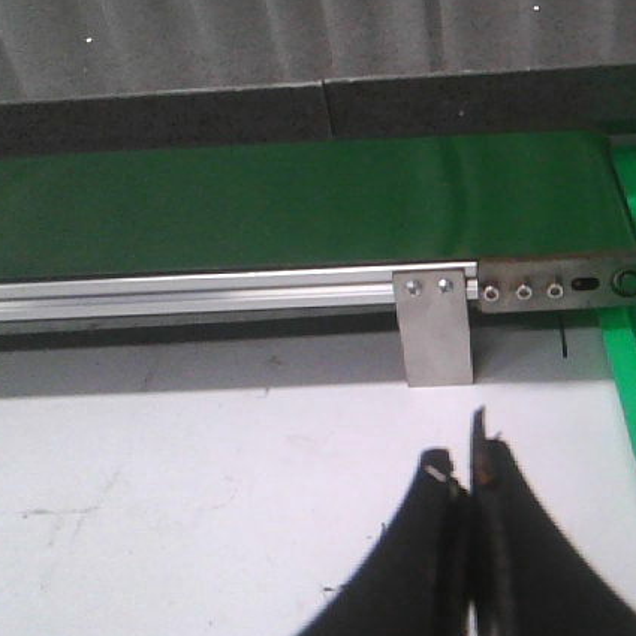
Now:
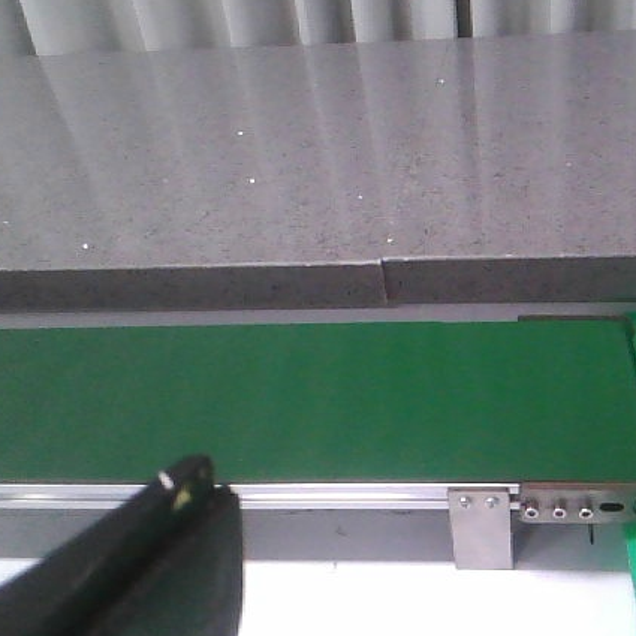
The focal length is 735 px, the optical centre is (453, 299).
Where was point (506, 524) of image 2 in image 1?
[463, 319]
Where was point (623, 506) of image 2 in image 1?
[598, 282]
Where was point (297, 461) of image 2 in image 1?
[214, 256]
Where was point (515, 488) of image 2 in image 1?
[472, 268]
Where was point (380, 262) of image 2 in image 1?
[322, 84]
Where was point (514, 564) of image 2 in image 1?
[474, 378]
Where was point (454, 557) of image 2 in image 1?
[405, 372]
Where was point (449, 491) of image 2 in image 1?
[395, 275]
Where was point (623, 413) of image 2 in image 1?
[598, 200]
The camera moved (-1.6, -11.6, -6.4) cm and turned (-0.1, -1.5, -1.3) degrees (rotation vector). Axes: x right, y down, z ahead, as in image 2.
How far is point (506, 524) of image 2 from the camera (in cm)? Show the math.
In image 1: (463, 319)
Lens distortion: small
With the camera's turn undone = (463, 319) rotated by (0.1, 1.5, 1.3) degrees = (482, 318)
Shift in y = 318 − 524 = -206 px
Pixels from centre = 318 − 299 = 19 px
Depth = (focal length × move down − pixels from centre × move ahead) / shift = (735 × (-11.6) − 19 × (-6.4)) / (-206) = (-8526 − (-121.6)) / (-206) = -8404.4 / (-206) = 40.8 cm
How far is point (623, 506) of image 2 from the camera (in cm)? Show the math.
In image 1: (598, 282)
Lens distortion: small
With the camera's turn undone = (598, 282) rotated by (0.1, 1.5, 1.3) degrees = (618, 284)
Shift in y = 284 − 506 = -222 px
Pixels from centre = 284 − 299 = -15 px
Depth = (focal length × move down − pixels from centre × move ahead) / shift = (735 × (-11.6) − (-15) × (-6.4)) / (-222) = (-8526 − 96) / (-222) = -8622 / (-222) = 38.8 cm
